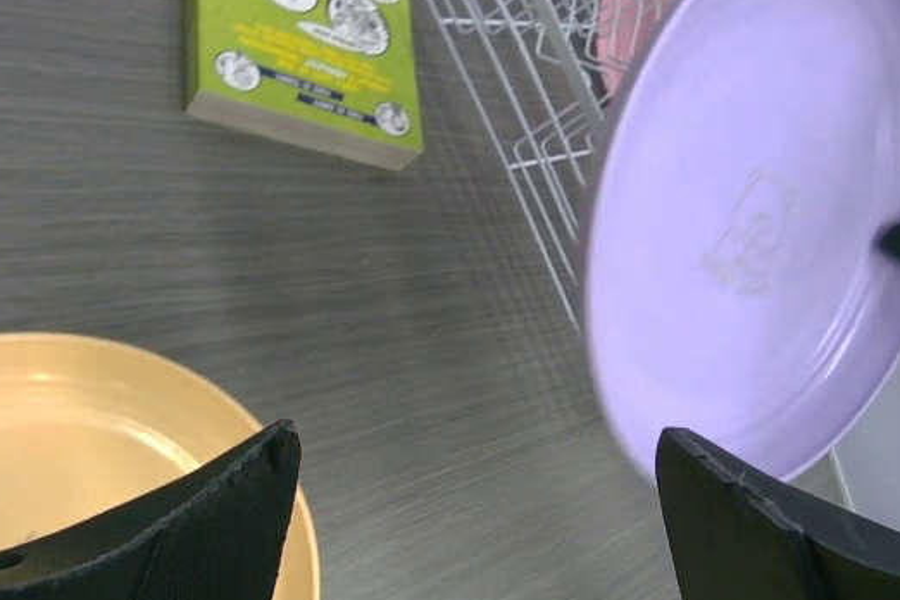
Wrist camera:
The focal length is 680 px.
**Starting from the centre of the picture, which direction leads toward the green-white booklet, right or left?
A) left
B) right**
A) left

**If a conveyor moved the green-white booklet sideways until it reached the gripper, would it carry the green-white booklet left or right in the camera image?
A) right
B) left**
A) right

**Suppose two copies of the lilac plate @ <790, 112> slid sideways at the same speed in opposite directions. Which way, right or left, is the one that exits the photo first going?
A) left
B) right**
B) right

